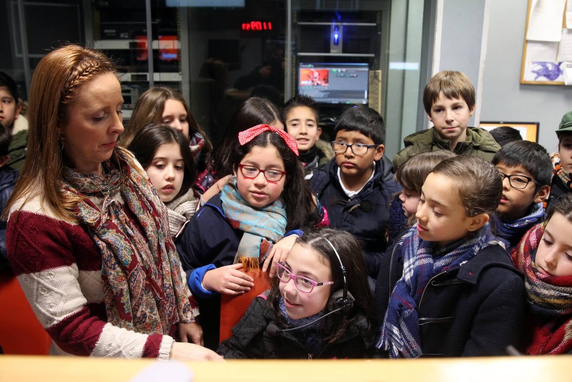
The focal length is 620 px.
Input: Width across the black headset microphone, please. Answer in cm. Say it as you would aloud.
Output: nineteen centimetres
Input: So how far away from us is the teal scarf located at (253, 223) in this picture? Answer in cm. Say it as you would aloud.
Output: one hundred sixty-four centimetres
Input: Now determine: the black headset microphone or the computer monitor, which is farther from the camera?
Output: the computer monitor
